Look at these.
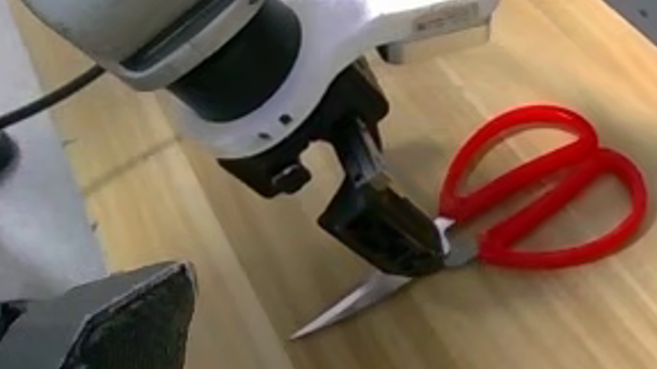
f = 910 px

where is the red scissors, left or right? right
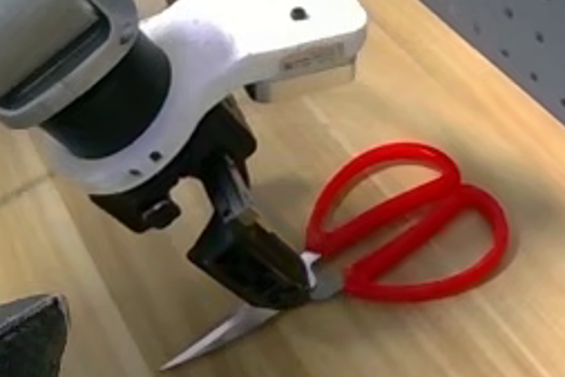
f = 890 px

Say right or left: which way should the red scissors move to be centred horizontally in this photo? left
